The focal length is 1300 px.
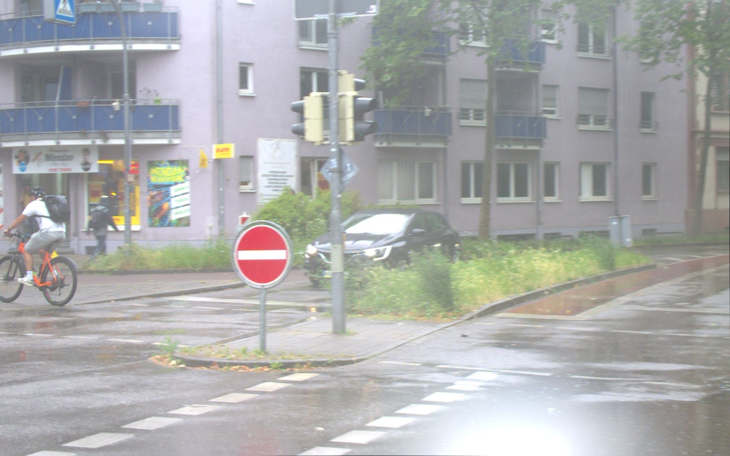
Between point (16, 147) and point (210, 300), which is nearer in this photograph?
point (210, 300)

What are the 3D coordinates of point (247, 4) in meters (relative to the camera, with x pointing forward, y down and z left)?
(38.69, -6.46, 3.42)

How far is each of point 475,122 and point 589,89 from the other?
6.31 m

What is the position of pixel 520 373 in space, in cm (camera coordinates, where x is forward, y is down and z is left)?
(1253, 143, -152)

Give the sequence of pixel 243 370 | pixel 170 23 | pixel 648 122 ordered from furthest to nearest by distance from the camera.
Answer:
pixel 648 122
pixel 170 23
pixel 243 370

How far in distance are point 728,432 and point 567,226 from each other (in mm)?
39279

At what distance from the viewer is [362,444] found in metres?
12.9

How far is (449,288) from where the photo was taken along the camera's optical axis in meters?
17.9

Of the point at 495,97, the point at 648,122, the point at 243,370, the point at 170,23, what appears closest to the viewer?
the point at 243,370

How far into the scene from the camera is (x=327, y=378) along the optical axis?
12.8m

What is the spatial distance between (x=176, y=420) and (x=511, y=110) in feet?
121

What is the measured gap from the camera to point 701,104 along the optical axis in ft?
175

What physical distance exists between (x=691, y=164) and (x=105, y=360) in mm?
43604

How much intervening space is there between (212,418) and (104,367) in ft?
3.84

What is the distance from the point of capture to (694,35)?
1787 inches

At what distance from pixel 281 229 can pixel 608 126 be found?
3839 centimetres

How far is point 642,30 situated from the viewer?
50872mm

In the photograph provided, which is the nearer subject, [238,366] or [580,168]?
[238,366]

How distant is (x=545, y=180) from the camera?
47393mm

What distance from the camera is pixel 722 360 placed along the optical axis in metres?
13.6

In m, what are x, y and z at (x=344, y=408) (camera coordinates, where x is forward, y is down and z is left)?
(12.89, 1.82, 0.18)

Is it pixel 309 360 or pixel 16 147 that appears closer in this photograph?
pixel 309 360

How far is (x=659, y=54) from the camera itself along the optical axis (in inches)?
1878
